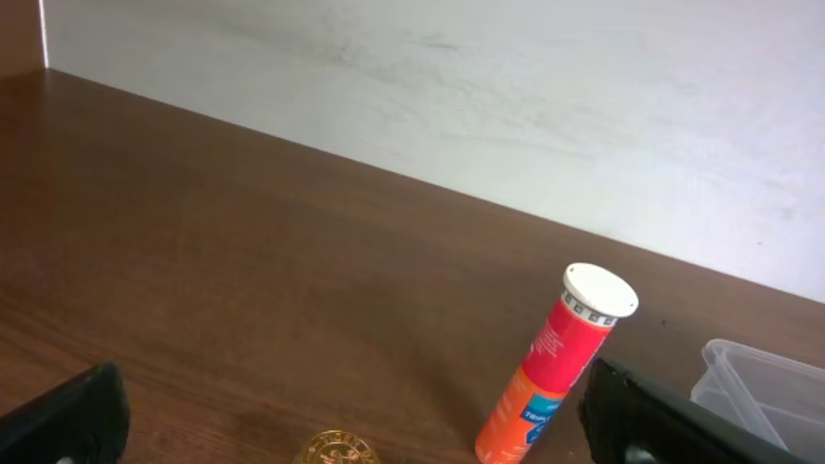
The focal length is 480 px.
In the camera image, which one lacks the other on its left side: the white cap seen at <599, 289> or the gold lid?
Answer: the gold lid
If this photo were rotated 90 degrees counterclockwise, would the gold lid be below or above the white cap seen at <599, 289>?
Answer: below
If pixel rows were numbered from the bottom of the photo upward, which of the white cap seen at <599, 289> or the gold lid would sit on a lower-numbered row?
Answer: the gold lid
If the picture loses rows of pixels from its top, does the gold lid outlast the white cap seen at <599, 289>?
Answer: yes
